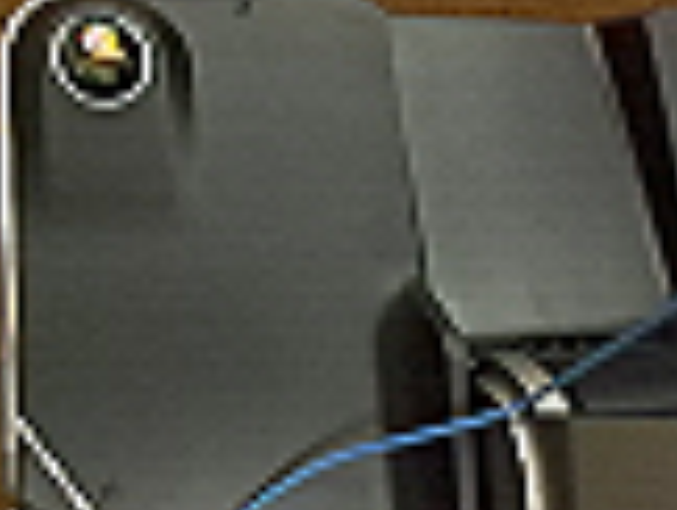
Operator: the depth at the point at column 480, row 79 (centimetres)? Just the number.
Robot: 53.8
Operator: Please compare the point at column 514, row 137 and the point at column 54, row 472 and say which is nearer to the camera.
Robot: point at column 54, row 472
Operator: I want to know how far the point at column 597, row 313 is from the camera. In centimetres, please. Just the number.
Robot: 50.4
